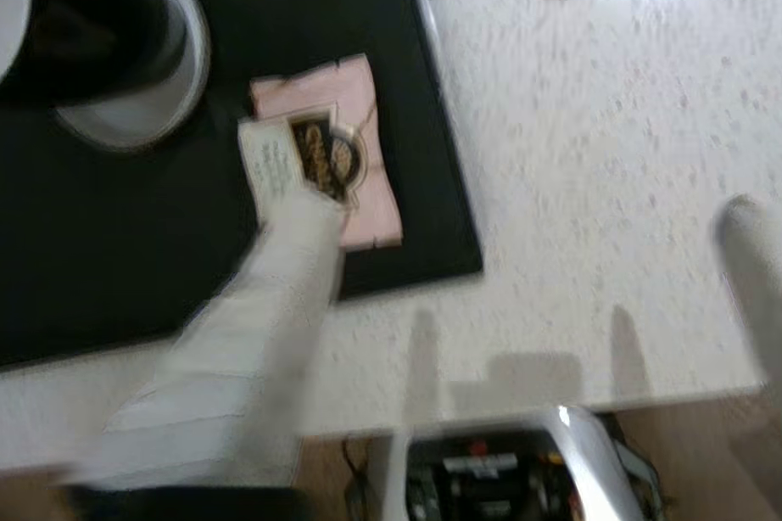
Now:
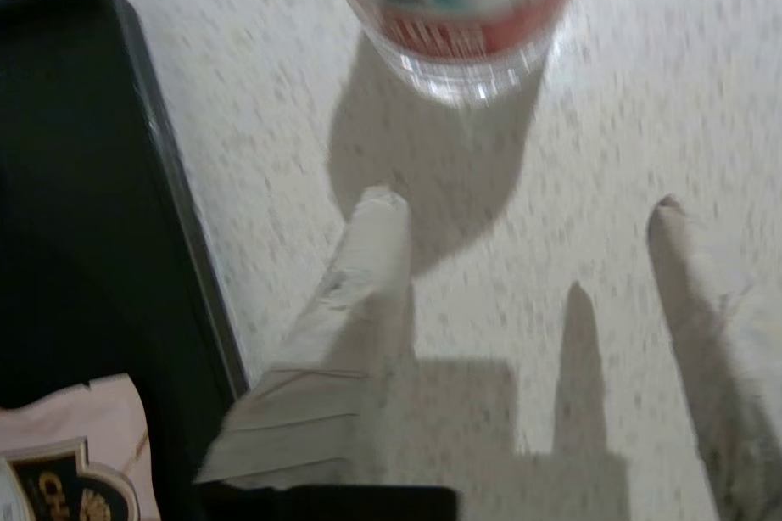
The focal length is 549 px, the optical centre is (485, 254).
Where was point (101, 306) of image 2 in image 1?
[345, 12]
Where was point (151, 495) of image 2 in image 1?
[377, 145]
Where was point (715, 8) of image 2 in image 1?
out of view
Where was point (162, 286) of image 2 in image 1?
out of view
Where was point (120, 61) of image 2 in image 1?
out of view
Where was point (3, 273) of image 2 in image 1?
out of view
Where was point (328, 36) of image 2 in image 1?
out of view
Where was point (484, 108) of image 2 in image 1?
out of view
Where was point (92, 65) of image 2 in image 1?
out of view
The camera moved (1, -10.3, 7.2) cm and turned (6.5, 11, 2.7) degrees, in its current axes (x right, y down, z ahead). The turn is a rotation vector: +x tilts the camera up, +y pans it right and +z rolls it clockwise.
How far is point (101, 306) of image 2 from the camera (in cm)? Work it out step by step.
In image 1: (345, 12)
Lens distortion: small
Corrected for the turn = (345, 12) rotated by (-6.5, -11, -2.7) degrees = (224, 78)
Parallax in y = 78 − 306 = -228 px
Pixels from centre = 78 − 254 = -176 px
Depth = (focal length × move down − pixels from centre × move ahead) ÷ parallax = (549 × (-10.3) − (-176) × 7.2) ÷ (-228) = (-5654.7 − (-1267.2)) ÷ (-228) = -4387.5 ÷ (-228) = 19.2 cm
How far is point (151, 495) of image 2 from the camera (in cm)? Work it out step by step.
In image 1: (377, 145)
Lens distortion: small
Corrected for the turn = (377, 145) rotated by (-6.5, -11, -2.7) degrees = (261, 212)
Parallax in y = 212 − 495 = -283 px
Pixels from centre = 212 − 254 = -42 px
Depth = (focal length × move down − pixels from centre × move ahead) ÷ parallax = (549 × (-10.3) − (-42) × 7.2) ÷ (-283) = (-5654.7 − (-302.4)) ÷ (-283) = -5352.3 ÷ (-283) = 18.9 cm
